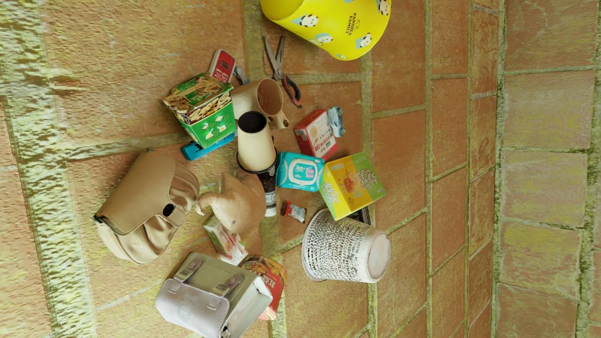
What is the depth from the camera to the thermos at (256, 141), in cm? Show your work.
Opposite edges: (255, 111), (255, 172)
Physical size parallel to the image plane ≈ 13.3 cm
Size in the image = 172 - 111 = 61 px
Focal length ≈ 430 px
Depth = focal length · physical size / size in the image = 430 · 13.3 / 61 = 93.8 cm
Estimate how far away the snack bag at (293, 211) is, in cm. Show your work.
Opposite edges: (282, 206), (305, 216)
Physical size parallel to the image plane ≈ 7.0 cm
Size in the image = √((305 - 282)² + (216 - 206)²) = 25 px
Depth = focal length · physical size / size in the image = 430 · 7.0 / 25 = 120.4 cm
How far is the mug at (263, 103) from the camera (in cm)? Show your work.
Opposite edges: (232, 103), (283, 103)
Physical size parallel to the image plane ≈ 11.5 cm
Size in the image = 283 - 232 = 51 px
Depth = focal length · physical size / size in the image = 430 · 11.5 / 51 = 97.0 cm
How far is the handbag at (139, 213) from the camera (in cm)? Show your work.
Opposite edges: (181, 164), (113, 254)
Physical size parallel to the image plane ≈ 20.9 cm
Size in the image = √((181 - 113)² + (254 - 164)²) = 113 px
Depth = focal length · physical size / size in the image = 430 · 20.9 / 113 = 79.5 cm
